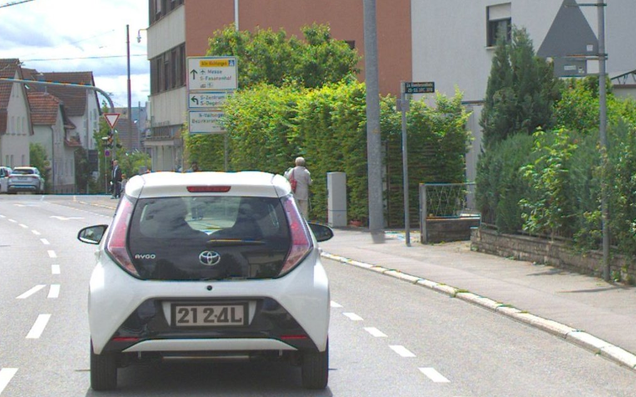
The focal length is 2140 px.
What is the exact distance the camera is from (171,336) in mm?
13667

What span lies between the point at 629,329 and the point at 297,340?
6.00m

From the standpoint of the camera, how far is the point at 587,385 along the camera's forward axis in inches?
591

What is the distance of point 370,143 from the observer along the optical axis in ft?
150

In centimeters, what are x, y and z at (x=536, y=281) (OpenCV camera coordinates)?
(269, 102, 2637)

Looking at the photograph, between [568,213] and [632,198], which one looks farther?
[568,213]

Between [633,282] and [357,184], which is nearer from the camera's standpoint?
[633,282]

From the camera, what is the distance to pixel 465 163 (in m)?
45.0

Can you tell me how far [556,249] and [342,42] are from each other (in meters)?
40.2

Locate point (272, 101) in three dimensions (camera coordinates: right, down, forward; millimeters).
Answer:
(-1223, -2588, 57310)

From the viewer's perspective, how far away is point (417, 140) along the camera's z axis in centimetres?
4488

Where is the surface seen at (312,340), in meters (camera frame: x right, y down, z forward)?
(-0.04, 0.90, 13.59)

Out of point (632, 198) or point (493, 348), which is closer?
point (493, 348)

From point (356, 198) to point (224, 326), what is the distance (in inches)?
1307

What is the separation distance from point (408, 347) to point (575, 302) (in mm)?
4836

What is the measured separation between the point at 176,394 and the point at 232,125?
4886 centimetres

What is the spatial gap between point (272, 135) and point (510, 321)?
3633cm

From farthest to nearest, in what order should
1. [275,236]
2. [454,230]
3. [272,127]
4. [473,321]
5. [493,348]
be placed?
[272,127], [454,230], [473,321], [493,348], [275,236]

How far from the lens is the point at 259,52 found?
69.3 metres

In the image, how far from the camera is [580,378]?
15.5m

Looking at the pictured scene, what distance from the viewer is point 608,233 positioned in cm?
2645

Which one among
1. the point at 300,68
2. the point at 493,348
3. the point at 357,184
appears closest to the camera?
the point at 493,348

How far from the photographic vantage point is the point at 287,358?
1358 cm
